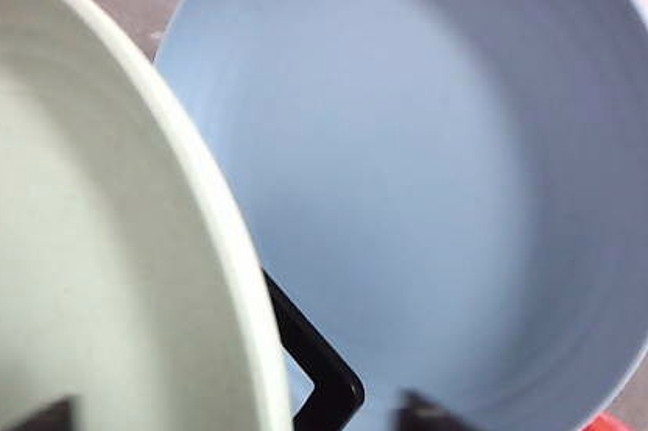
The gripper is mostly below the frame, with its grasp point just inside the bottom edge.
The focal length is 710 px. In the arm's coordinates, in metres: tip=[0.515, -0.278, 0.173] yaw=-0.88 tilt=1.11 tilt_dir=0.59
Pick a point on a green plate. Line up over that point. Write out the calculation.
Green plate: pixel (10, 304)
Going straight down, the gripper lands at: (237, 416)
Error right in the picture ≈ -0.054 m
Error up in the picture ≈ 0.051 m
Picture right, in the arm's axes = (cos(yaw), sin(yaw)) = (cos(-0.88), sin(-0.88)) = (0.637, -0.771)
Picture up, in the arm's axes = (-sin(yaw), cos(yaw)) = (0.771, 0.637)
Move = error right × picture right + error up × picture up = -0.054 × (0.637, -0.771) + 0.051 × (0.771, 0.637) = (0.005, 0.074) m
Goal = tip + move = (0.515, -0.278) + (0.005, 0.074) = (0.520, -0.204) m
Length of the move = √(0.005² + 0.074²) = 0.074 m
Lined up before moving (within 0.02 m)? 0.074 ≥ 0.02, so no
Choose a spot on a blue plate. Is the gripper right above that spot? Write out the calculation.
Blue plate: pixel (444, 164)
Going straight down, the gripper lands at: (237, 416)
Error right in the picture ≈ 0.076 m
Error up in the picture ≈ 0.119 m
Picture right, in the arm's axes = (cos(yaw), sin(yaw)) = (cos(-0.88), sin(-0.88)) = (0.637, -0.771)
Picture up, in the arm's axes = (-sin(yaw), cos(yaw)) = (0.771, 0.637)
Move = error right × picture right + error up × picture up = 0.076 × (0.637, -0.771) + 0.119 × (0.771, 0.637) = (0.140, 0.017) m
Goal = tip + move = (0.515, -0.278) + (0.140, 0.017) = (0.655, -0.261) m
Length of the move = √(0.140² + 0.017²) = 0.141 m
Lined up (within 0.02 m)? 0.141 ≥ 0.02, so no
